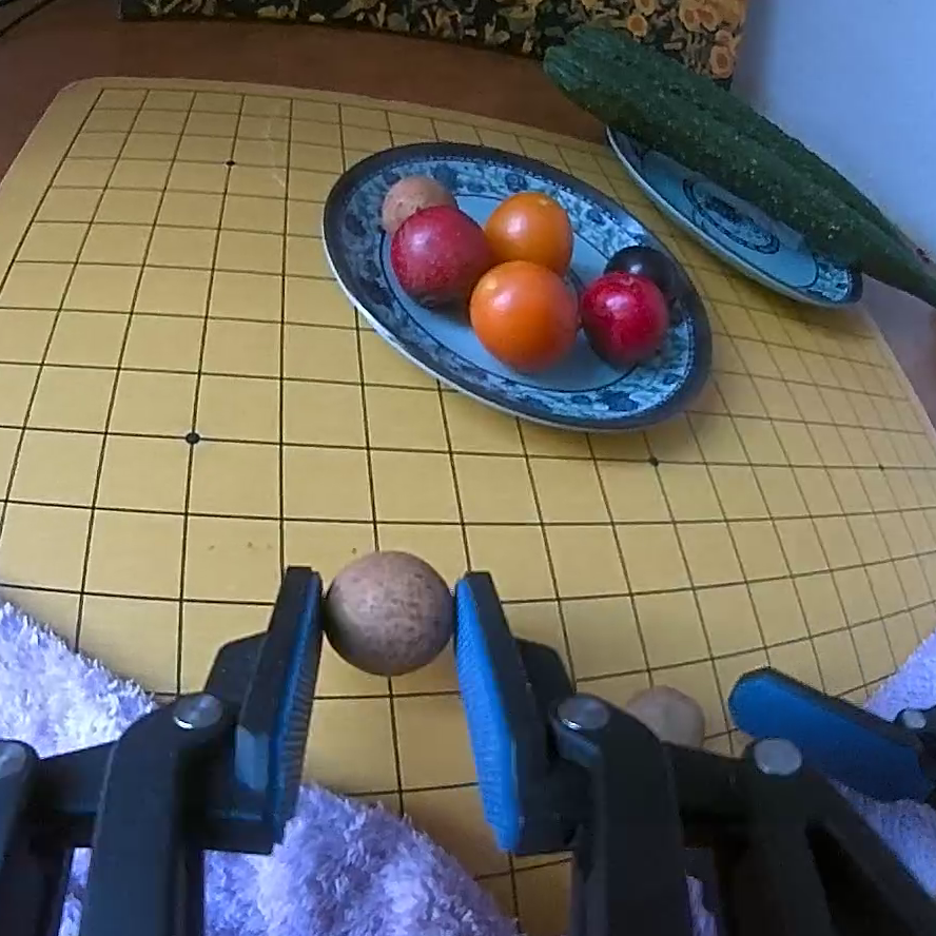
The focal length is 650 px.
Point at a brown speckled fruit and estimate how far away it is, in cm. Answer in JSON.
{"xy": [387, 604], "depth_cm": 11.1}
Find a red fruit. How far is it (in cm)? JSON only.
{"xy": [621, 309], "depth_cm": 19.4}
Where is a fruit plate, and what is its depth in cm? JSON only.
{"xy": [733, 228], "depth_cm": 30.6}
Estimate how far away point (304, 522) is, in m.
0.16
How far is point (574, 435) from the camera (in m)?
0.19
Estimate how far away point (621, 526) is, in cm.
17.8
